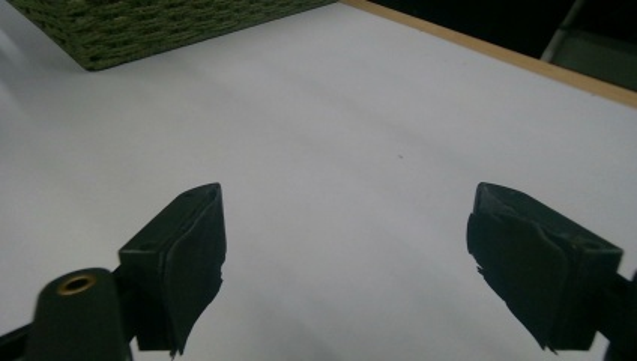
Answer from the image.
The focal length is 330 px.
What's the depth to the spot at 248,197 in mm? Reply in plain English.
About 196 mm from the camera.

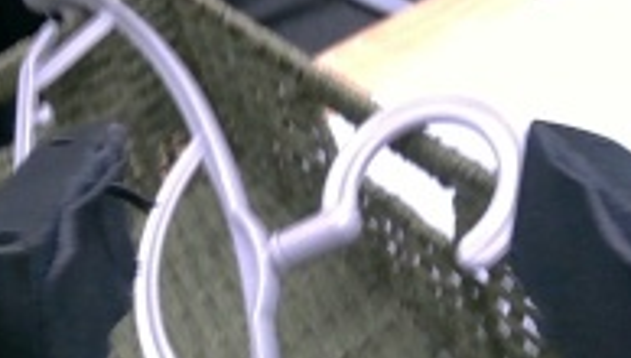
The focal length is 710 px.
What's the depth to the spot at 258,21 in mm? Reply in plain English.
About 2030 mm from the camera.

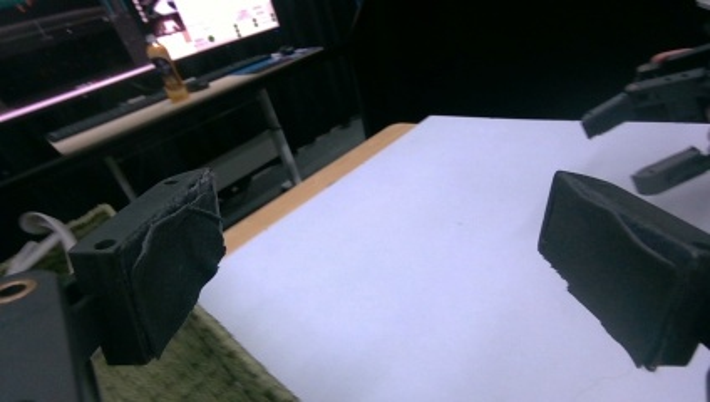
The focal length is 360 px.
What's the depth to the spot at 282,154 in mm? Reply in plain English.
About 1974 mm from the camera.

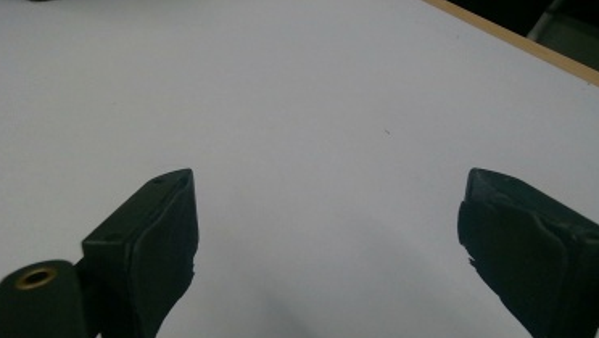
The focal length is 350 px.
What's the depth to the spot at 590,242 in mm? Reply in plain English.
About 62 mm from the camera.

